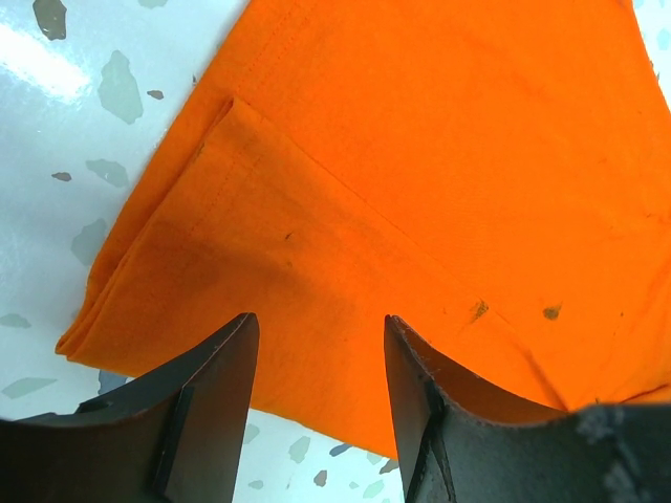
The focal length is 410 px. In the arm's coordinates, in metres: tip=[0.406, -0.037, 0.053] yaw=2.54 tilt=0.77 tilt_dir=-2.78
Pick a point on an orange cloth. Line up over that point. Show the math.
Orange cloth: at (451, 167)
Spot straight below the gripper: (279, 291)
Gap right in the picture ≈ 0.100 m
Gap up in the picture ≈ 0.054 m
Picture right, in the arm's axes = (cos(yaw), sin(yaw)) = (cos(2.54), sin(2.54)) = (-0.824, 0.566)
Picture up, in the arm's axes = (-sin(yaw), cos(yaw)) = (-0.566, -0.824)
Move = gap right * picture right + gap up * picture up = 0.100 * (-0.824, 0.566) + 0.054 * (-0.566, -0.824) = (-0.113, 0.012) m
New position = tip + move = (0.406, -0.037) + (-0.113, 0.012) = (0.293, -0.025) m
Distance to move = sqrt((-0.113)^2 + 0.012^2) = 0.114 m
Lined up already (within 0.02 m)? 0.114 >= 0.02, so no
